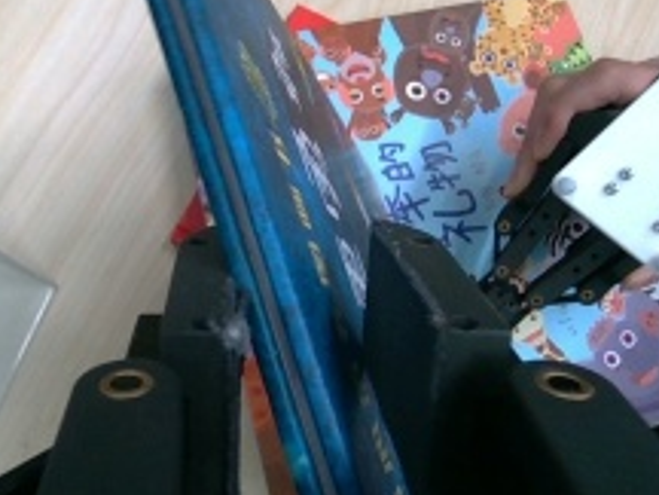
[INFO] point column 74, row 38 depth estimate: 40 centimeters
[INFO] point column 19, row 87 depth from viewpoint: 39 centimeters
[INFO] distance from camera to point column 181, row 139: 40 centimeters
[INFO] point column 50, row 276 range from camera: 36 centimeters
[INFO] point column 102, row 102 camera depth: 39 centimeters
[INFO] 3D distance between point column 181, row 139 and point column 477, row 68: 19 centimeters
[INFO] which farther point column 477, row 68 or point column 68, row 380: point column 477, row 68
